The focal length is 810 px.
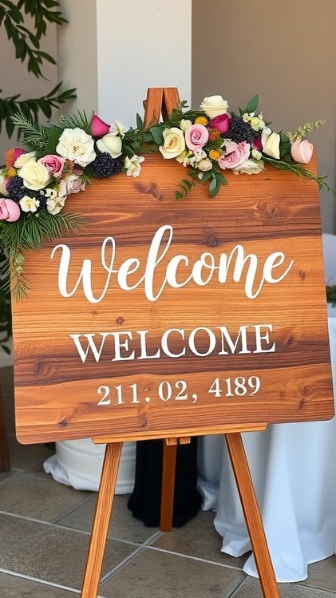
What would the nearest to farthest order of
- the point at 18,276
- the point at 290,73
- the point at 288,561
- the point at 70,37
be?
the point at 18,276
the point at 288,561
the point at 70,37
the point at 290,73

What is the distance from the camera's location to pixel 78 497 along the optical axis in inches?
108

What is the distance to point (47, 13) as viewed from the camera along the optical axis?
8.79 feet

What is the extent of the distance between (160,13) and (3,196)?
3.70 feet

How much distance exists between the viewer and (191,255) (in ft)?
5.87

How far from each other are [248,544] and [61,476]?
812mm

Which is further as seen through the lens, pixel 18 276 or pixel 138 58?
pixel 138 58

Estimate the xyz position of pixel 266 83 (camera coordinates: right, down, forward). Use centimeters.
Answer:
(56, -124, 466)

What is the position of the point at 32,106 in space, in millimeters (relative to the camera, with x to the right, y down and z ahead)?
(-456, -646, 2719)

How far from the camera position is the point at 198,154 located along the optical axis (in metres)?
1.73

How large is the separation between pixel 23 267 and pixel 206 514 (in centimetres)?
124

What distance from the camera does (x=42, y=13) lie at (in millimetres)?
2682

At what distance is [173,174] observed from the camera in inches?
70.0

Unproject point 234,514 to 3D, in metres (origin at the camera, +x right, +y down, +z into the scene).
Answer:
(0.20, 0.64, 2.41)

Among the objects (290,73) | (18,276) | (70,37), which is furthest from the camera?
(290,73)

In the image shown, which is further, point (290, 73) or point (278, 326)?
point (290, 73)

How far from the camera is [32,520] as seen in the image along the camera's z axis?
2.58m

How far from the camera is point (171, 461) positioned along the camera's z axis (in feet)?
7.68

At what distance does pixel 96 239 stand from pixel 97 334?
0.21 metres

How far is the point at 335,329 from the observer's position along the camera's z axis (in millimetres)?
2196

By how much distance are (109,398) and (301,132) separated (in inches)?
28.0

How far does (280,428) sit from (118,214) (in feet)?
2.68

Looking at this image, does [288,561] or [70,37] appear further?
[70,37]
